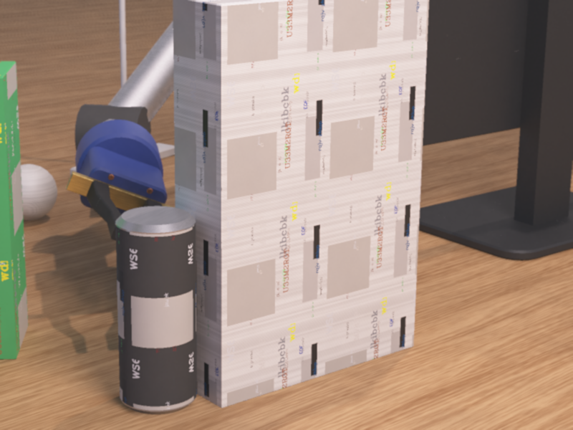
1. Could you tell me the width of the can (centimetres)?
5 centimeters
2. How long is the can from one end to the other (centimetres)?
14 centimeters
